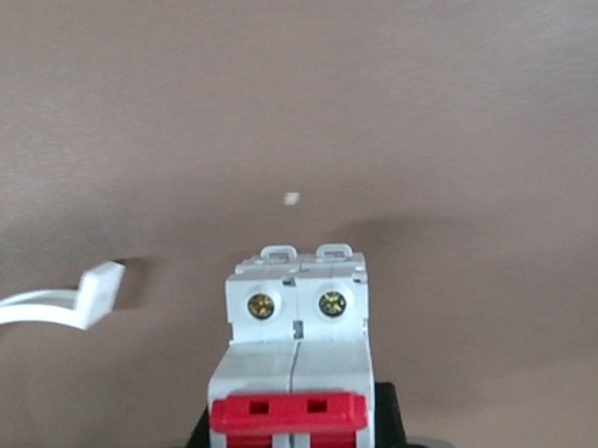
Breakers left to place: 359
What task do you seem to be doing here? Handling a circuit breaker
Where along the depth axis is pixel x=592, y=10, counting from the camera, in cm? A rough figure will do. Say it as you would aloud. eighteen centimetres
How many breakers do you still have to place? I still have 359 breakers to place.
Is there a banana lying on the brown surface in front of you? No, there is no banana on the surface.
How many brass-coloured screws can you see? Two screws
